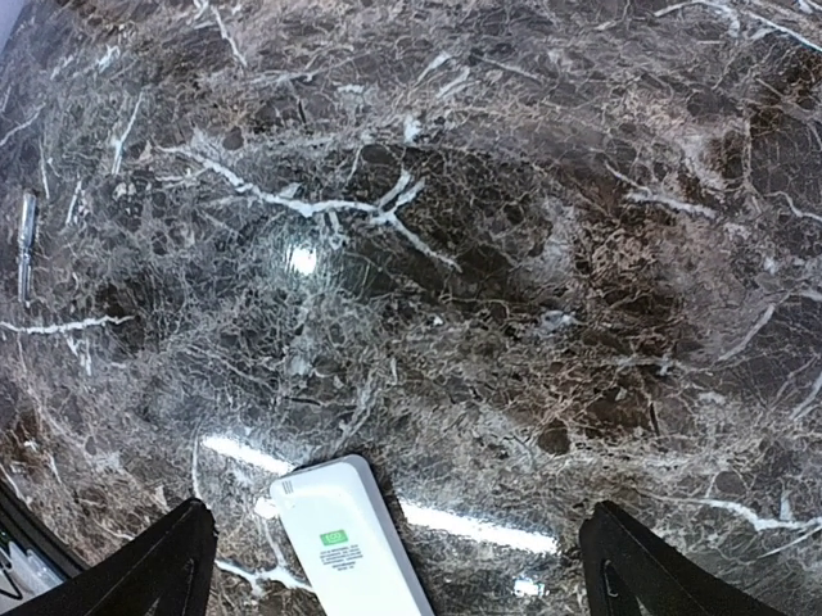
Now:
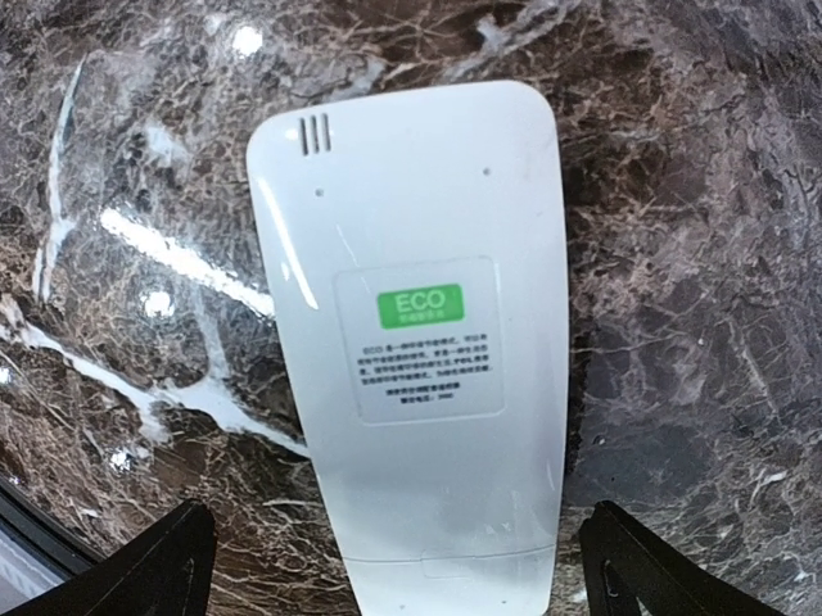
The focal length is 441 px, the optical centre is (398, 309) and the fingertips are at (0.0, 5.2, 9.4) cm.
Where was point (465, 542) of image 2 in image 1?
out of view
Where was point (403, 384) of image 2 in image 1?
[336, 563]
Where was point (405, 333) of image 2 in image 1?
[331, 546]
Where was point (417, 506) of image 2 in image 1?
[359, 609]
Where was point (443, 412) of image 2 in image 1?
[352, 572]
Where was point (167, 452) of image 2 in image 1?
[265, 601]
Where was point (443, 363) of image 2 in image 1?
[347, 555]
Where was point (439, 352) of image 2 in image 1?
[344, 552]
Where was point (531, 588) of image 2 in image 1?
out of view
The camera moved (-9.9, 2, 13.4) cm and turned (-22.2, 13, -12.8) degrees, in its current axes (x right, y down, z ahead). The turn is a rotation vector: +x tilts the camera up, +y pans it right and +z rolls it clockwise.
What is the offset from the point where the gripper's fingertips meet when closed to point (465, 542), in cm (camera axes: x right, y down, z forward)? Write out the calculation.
Same point in image 1: out of view, so can't triangulate
Depth: about 9.3 cm
Right of the camera: about 1.6 cm
Down from the camera: about 5.5 cm
From the fingertips = (right, down, depth) - fingertips = (1.6, 5.5, 9.3) - (0.0, 5.2, 9.4) = (1.6, 0.3, -0.1) cm
Between the fingers? yes
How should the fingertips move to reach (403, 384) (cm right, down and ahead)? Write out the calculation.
Same point in image 1: (336, 563)
Lens distortion: too large to triangulate
Depth: about 8.1 cm
Right of the camera = (x - centre x) * depth / focal length = (403 - 398) * 8.1 / 441 = 0.1 cm
Down from the camera = (y - centre y) * depth / focal length = (384 - 309) * 8.1 / 441 = 1.4 cm
From the fingertips = (right, down, depth) - fingertips = (0.1, 1.4, 8.1) - (0.0, 5.2, 9.4) = (0.1, -3.8, -1.3) cm
Between the fingers? no
